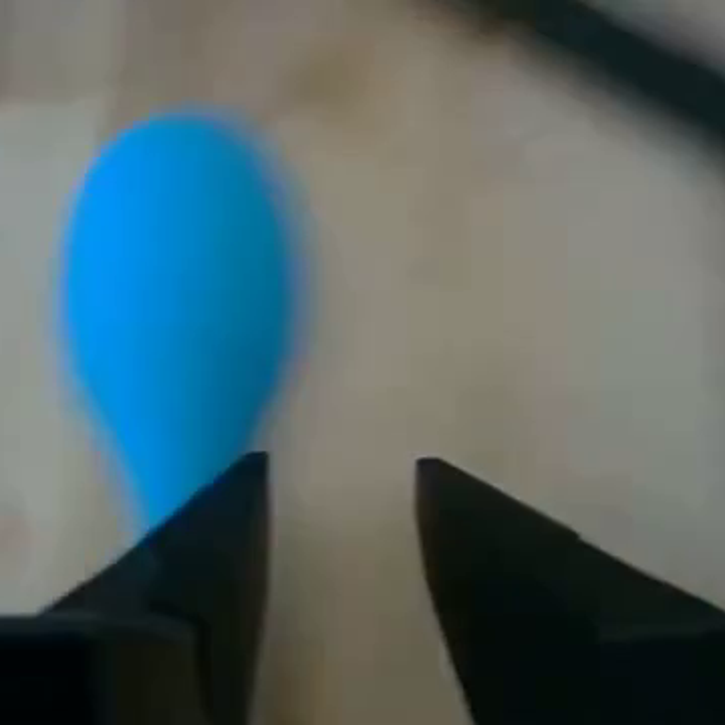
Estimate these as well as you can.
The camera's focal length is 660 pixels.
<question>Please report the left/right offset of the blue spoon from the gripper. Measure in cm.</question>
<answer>left 3.5 cm</answer>
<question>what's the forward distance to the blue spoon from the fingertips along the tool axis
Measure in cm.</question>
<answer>5.4 cm</answer>
